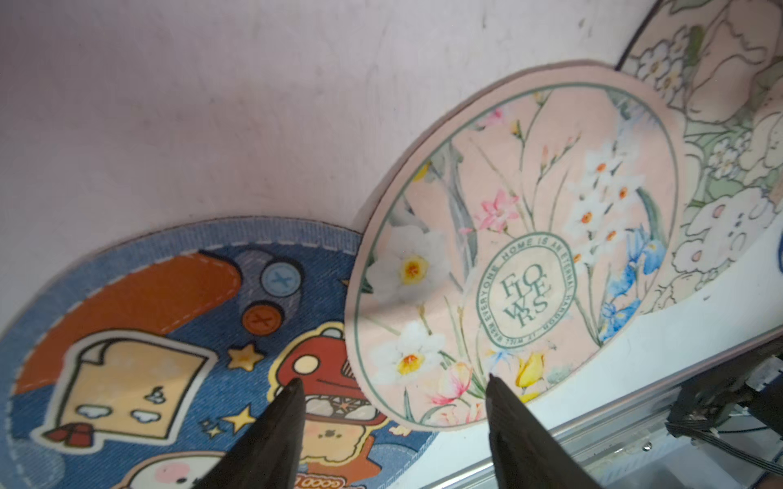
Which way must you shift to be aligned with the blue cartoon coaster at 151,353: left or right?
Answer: Left
